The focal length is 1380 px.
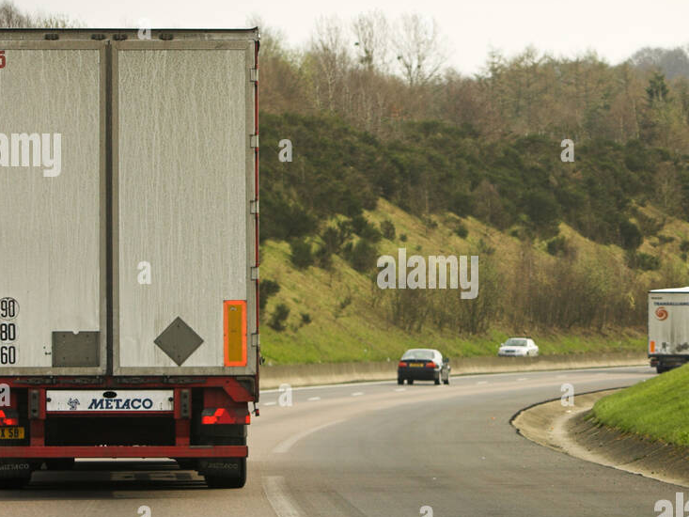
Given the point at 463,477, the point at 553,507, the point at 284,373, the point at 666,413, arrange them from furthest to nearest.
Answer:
the point at 284,373
the point at 666,413
the point at 463,477
the point at 553,507

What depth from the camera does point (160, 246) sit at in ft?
48.3

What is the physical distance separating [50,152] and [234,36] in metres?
2.29

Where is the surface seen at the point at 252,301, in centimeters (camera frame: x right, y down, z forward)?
(-97, 45, 1471)

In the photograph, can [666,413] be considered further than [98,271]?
Yes

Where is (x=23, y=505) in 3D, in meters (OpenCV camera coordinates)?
(-3.30, 2.54, 14.32)

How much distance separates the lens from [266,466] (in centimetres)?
1963

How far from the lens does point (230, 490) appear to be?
1591 centimetres

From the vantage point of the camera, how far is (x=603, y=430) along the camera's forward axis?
26547mm

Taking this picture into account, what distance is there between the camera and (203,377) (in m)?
14.7

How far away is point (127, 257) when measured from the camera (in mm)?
14733

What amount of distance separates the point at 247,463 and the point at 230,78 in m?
6.92

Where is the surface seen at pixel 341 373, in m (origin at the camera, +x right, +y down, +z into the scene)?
(-0.12, 5.02, 60.18)

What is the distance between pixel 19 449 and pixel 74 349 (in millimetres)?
1224

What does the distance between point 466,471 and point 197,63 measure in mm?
7402

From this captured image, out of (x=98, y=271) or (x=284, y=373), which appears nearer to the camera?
(x=98, y=271)

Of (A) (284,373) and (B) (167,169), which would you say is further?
(A) (284,373)

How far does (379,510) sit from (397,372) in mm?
45502

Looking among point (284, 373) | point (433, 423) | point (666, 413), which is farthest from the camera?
point (284, 373)

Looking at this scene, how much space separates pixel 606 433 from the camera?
85.2ft

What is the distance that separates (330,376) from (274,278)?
71.2 feet

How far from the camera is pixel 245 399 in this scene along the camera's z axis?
14664 millimetres

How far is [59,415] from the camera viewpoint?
575 inches
